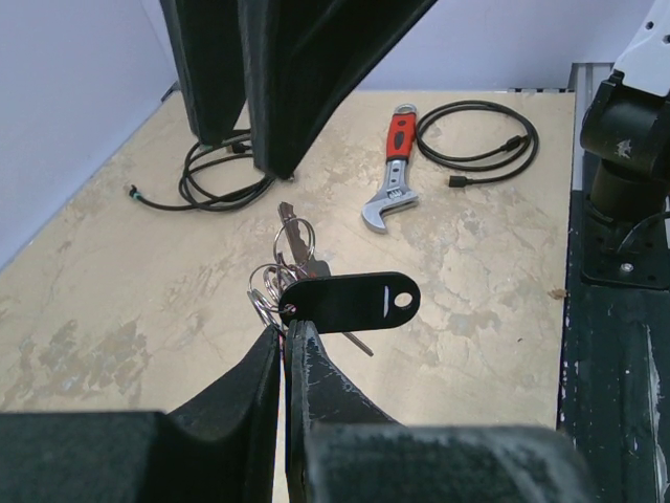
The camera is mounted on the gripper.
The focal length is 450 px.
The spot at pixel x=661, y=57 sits 340 mm from the camera.
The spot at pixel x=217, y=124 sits 145 mm from the camera.
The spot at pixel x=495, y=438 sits 33 mm from the camera.
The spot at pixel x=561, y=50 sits 659 mm from the camera.
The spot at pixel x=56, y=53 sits 679 mm from the camera.
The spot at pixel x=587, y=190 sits 500 mm from the camera.
